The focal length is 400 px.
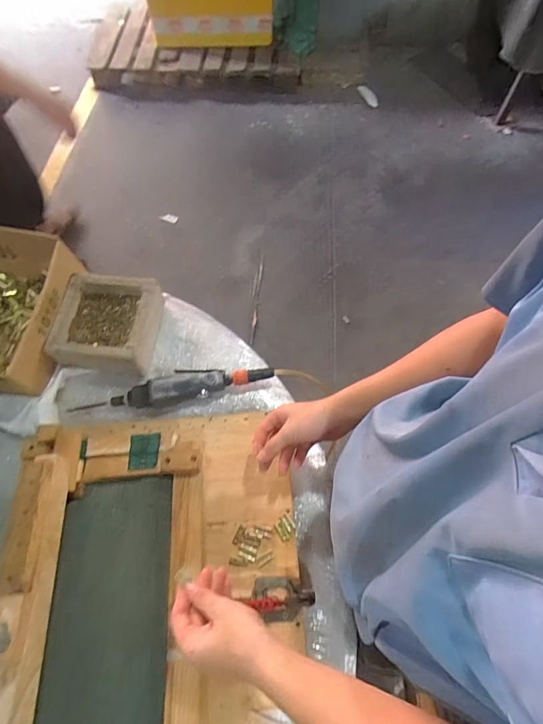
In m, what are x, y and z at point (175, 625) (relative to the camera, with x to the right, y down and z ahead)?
(-0.107, 0.293, 0.441)

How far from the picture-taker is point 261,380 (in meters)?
0.728

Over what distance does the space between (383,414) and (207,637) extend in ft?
1.013

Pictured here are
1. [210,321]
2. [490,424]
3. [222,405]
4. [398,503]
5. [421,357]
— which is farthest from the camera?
[210,321]

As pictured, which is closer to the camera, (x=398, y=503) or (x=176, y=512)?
(x=398, y=503)

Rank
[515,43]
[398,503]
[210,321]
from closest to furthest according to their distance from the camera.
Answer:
[398,503] < [210,321] < [515,43]

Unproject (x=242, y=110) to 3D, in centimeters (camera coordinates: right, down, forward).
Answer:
(-16.8, -145.7, 228.9)

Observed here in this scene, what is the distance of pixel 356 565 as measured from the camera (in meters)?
0.414

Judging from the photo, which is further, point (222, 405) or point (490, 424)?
point (222, 405)

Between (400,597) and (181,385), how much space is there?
1.614 ft

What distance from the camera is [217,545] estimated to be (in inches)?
23.91

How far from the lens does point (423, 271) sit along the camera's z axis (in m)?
1.822

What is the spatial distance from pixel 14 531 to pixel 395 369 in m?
0.527

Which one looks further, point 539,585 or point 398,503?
point 398,503

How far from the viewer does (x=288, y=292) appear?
5.683 feet

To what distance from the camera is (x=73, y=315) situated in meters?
0.736

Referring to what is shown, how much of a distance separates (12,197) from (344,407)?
188.6 centimetres

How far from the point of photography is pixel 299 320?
167.7cm

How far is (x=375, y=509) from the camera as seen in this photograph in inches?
14.04

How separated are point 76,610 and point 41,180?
1778 millimetres

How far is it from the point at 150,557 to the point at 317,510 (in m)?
0.264

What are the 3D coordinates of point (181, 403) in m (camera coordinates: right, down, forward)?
(-0.163, 0.075, 0.713)

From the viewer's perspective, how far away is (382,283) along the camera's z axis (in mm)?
1782
